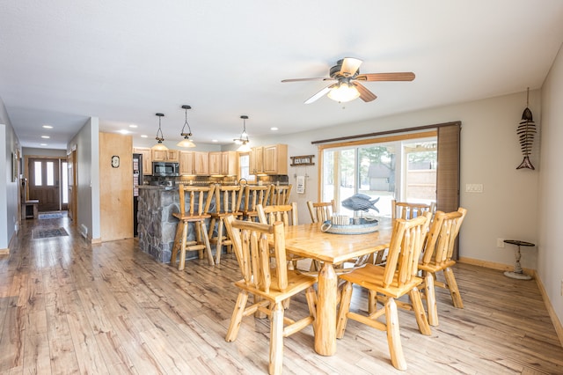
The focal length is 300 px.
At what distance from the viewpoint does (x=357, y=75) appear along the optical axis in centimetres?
267

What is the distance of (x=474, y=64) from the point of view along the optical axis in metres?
2.85

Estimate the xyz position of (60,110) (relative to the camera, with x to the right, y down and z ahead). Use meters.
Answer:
(-3.49, -1.21, 4.69)

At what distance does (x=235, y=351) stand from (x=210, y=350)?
170 millimetres

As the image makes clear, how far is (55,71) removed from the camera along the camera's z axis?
3012 millimetres

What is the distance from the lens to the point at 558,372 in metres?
1.82

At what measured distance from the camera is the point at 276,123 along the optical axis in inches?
231

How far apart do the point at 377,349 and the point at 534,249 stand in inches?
115

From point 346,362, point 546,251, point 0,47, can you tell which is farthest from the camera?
point 546,251

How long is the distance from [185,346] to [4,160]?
4.60 m

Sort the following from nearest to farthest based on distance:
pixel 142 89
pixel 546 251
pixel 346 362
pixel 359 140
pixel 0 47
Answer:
pixel 346 362
pixel 0 47
pixel 546 251
pixel 142 89
pixel 359 140

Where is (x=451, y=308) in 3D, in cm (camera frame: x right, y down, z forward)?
(155, 110, 272)

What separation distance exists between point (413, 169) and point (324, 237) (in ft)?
10.5

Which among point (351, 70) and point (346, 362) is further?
point (351, 70)

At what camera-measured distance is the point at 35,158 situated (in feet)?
34.1

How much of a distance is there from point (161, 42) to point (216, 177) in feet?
21.9

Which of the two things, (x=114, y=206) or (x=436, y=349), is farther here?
(x=114, y=206)

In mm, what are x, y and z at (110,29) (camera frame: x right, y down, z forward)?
(-1261, -1164, 2193)

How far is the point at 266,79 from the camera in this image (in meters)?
3.28

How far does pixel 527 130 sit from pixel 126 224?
6679mm

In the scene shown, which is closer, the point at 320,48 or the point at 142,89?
the point at 320,48

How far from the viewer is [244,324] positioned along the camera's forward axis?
241 centimetres

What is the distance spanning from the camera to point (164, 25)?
214 centimetres
